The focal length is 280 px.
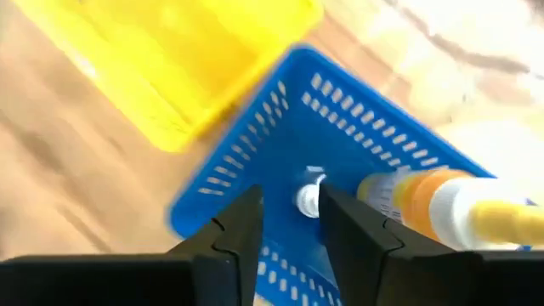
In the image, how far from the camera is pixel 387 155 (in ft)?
0.58

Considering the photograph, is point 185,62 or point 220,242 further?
point 185,62

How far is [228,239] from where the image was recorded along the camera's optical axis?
6.5 centimetres

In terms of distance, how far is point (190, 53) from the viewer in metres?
0.20

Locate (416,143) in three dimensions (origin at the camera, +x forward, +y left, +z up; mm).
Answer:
(146, -78, 4)

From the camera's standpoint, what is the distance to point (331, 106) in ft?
0.56

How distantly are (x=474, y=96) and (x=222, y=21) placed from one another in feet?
0.62

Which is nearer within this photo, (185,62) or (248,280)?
(248,280)

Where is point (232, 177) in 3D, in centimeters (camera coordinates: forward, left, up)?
(17.0, 2.3, -1.6)

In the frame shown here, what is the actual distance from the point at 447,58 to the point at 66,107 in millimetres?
273

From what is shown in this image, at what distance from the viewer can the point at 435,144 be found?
137mm

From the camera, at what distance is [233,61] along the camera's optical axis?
0.643ft

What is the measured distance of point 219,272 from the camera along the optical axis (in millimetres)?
47

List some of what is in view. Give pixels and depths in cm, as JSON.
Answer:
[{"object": "blue basket", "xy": [340, 111], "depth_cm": 17.1}, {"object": "orange-capped bottle", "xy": [442, 200], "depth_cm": 10.5}]

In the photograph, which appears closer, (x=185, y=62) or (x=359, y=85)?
(x=359, y=85)

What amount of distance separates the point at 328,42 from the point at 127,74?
0.470 ft

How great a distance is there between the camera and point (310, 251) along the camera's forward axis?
0.18 m
